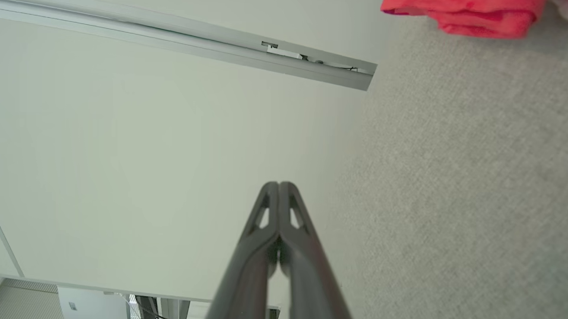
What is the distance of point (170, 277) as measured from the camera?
43.03 inches

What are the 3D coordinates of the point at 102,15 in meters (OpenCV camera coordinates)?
(-0.374, -0.299, 0.601)

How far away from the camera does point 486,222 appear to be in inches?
6.02

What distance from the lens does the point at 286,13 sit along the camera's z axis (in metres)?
0.594

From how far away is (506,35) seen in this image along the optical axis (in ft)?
0.449

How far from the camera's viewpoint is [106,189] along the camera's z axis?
864mm

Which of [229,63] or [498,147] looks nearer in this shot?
[498,147]

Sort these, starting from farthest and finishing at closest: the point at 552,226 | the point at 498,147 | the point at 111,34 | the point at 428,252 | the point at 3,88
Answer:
the point at 3,88 → the point at 111,34 → the point at 428,252 → the point at 498,147 → the point at 552,226

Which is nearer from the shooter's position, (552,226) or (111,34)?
(552,226)

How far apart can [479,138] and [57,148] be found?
965mm

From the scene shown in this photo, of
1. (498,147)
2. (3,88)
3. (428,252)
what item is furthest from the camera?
(3,88)

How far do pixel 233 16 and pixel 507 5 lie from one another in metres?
0.561

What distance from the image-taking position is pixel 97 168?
2.698 ft

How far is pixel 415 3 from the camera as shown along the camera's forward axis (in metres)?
0.190

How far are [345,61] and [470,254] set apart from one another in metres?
0.561

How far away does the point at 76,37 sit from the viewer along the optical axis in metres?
0.629

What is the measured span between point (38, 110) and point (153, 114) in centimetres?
30.2

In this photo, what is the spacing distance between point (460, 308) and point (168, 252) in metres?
1.028

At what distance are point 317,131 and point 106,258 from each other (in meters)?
0.913

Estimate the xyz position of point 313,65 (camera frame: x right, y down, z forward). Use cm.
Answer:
(6.6, -21.0, 65.8)

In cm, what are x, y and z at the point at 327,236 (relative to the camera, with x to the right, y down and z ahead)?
(6.0, 10.4, 38.9)

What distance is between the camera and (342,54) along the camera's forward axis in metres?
0.639
